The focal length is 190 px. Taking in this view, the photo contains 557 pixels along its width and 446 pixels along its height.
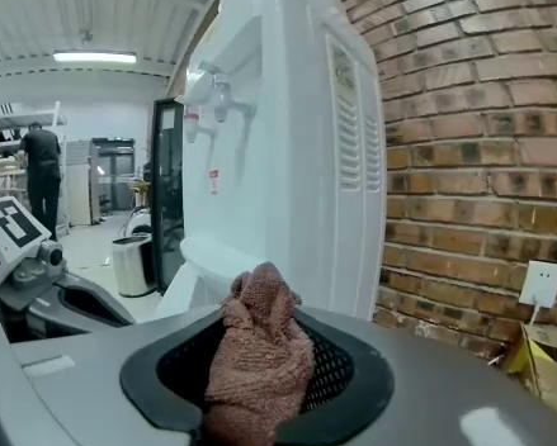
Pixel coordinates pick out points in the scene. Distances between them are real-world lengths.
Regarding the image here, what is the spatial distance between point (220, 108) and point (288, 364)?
0.236m

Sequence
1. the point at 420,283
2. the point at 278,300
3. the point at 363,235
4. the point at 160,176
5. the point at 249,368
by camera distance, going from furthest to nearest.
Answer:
the point at 160,176
the point at 420,283
the point at 363,235
the point at 278,300
the point at 249,368

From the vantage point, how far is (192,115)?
0.857ft

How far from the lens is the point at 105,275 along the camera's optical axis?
102.6 centimetres

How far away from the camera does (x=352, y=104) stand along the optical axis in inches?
8.79

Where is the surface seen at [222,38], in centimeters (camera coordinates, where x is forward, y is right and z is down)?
(19.3, -7.3, -26.0)

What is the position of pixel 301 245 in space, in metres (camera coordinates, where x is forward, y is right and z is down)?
(0.172, 0.021, 0.020)

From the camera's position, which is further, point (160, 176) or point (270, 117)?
point (160, 176)

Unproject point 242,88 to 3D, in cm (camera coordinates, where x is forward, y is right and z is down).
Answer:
(22.6, -4.6, -18.8)

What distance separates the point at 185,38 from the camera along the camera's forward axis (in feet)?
6.133

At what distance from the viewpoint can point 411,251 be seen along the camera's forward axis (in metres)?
0.423

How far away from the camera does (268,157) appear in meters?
0.157

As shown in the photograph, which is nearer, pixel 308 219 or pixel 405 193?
pixel 308 219

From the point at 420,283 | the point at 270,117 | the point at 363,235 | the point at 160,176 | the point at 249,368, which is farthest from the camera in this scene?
the point at 160,176

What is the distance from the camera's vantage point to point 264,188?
212mm

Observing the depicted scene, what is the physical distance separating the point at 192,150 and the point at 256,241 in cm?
24.9

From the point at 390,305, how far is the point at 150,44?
3.902 meters

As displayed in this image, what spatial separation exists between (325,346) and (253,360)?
2.9 cm

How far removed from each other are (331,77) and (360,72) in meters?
0.113

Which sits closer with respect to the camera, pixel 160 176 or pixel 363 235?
pixel 363 235

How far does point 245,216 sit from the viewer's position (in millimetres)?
248

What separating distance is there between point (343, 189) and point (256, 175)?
103mm

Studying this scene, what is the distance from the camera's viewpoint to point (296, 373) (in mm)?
67
